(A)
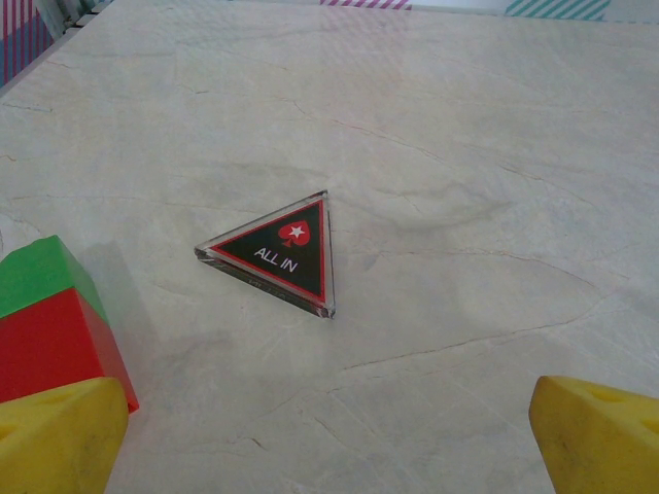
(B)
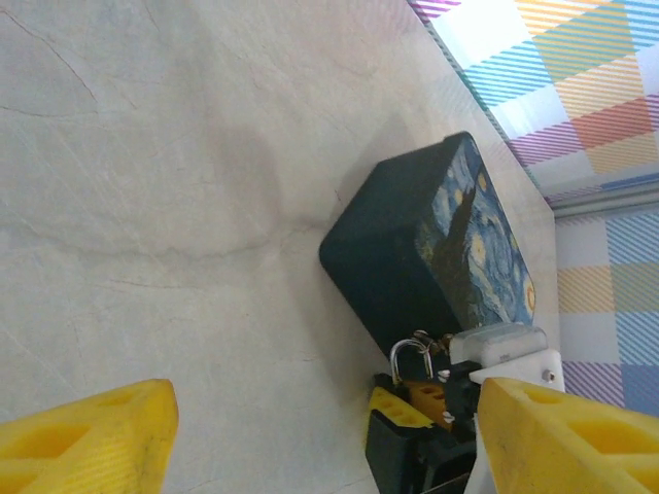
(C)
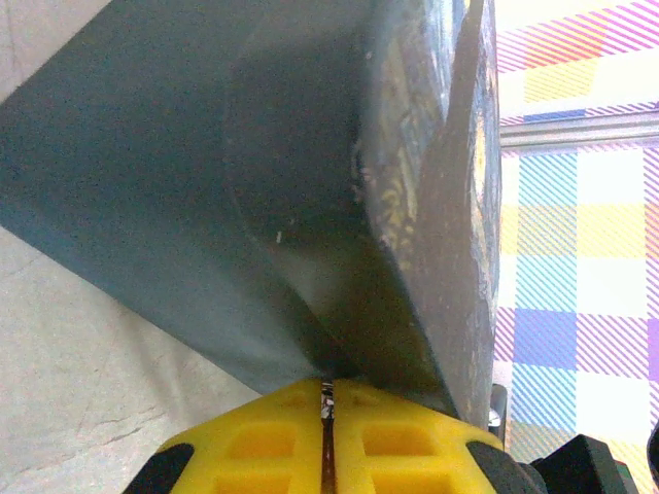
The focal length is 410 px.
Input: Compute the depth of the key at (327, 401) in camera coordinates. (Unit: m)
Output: 0.079
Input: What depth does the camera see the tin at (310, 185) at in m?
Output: 0.046
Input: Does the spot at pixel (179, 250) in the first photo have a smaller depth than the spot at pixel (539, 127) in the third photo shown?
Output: yes
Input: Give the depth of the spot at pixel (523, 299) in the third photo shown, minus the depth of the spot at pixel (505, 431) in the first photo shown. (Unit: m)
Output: 0.516
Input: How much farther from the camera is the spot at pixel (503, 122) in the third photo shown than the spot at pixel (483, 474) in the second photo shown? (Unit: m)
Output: 0.494
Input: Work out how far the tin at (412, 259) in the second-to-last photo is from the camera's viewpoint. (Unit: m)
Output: 0.219
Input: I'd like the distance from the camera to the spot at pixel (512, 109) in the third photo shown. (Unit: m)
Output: 0.643
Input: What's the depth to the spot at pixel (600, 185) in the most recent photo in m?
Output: 0.642
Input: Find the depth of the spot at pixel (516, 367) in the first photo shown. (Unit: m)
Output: 0.154
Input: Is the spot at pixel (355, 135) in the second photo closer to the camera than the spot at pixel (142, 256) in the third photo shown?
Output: no
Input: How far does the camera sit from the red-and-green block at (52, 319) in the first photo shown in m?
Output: 0.132
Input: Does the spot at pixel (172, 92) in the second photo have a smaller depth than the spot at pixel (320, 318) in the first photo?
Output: no
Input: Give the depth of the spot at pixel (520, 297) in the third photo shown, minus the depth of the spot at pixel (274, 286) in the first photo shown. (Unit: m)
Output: 0.487
